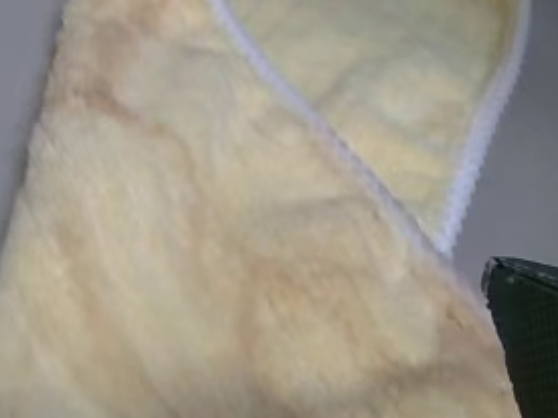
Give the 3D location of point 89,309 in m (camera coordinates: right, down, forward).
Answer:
(-0.041, 0.022, 0.169)

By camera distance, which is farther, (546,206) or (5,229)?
(546,206)

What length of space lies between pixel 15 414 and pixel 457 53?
262mm

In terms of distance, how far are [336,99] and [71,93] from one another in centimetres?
9.3

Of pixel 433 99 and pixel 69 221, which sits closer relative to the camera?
pixel 69 221

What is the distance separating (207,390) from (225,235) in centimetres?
5.2

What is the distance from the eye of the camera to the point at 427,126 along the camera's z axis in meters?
0.290

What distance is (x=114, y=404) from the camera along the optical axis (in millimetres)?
153

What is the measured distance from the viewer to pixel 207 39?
0.946 ft

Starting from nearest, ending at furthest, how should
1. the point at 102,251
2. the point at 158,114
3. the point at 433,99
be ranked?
1. the point at 102,251
2. the point at 158,114
3. the point at 433,99

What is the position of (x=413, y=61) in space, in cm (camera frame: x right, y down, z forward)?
(5.1, -5.8, 32.7)

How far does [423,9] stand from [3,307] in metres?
0.272

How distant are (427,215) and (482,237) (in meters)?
0.022

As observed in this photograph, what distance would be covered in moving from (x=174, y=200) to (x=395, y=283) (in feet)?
0.201

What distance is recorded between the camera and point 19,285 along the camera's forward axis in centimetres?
16.9

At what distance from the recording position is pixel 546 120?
335 millimetres

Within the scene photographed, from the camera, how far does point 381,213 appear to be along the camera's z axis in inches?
9.26

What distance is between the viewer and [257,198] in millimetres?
221

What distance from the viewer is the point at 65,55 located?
10.18 inches

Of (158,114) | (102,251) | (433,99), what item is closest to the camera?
(102,251)

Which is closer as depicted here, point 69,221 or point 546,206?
point 69,221

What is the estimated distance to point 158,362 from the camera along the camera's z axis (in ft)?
0.538

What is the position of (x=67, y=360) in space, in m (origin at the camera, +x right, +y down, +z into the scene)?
(-0.043, 0.031, 0.157)
